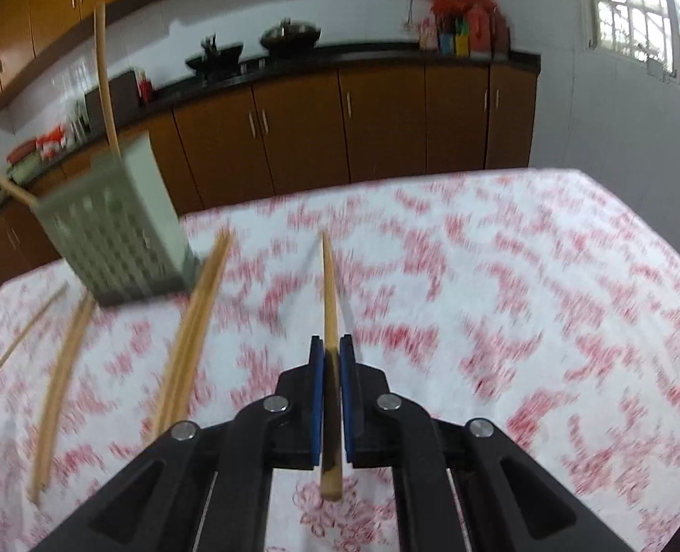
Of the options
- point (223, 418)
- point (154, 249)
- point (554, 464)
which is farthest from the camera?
point (154, 249)

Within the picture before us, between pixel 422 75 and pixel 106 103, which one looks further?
pixel 422 75

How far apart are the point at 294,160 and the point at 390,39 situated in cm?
106.3

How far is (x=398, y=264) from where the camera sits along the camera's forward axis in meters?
0.261

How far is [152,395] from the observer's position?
0.583 ft

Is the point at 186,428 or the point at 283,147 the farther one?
the point at 283,147

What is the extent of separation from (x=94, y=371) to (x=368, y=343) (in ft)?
0.798

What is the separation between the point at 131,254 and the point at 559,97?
185.9cm

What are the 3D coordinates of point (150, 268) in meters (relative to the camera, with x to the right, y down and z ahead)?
(-0.174, -0.007, 0.236)

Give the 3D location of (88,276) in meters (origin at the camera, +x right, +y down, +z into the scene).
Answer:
(-0.253, 0.001, 0.223)

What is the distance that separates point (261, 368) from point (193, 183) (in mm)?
1373

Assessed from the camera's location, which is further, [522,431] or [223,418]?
[223,418]

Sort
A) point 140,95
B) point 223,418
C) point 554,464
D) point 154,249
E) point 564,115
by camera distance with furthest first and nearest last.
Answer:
point 140,95
point 564,115
point 154,249
point 223,418
point 554,464

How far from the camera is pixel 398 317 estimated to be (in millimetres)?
217

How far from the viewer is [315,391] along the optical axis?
8.8 cm

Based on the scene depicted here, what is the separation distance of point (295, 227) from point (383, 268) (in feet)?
0.380

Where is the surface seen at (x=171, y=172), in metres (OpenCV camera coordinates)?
(-0.812, -0.498, 1.216)

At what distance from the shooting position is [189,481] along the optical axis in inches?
2.05

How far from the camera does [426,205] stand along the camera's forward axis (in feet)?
1.093

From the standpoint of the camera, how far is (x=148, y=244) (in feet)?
0.725

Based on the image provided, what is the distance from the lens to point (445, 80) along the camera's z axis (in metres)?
1.149

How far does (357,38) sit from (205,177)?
48.18 inches

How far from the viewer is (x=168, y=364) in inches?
7.73
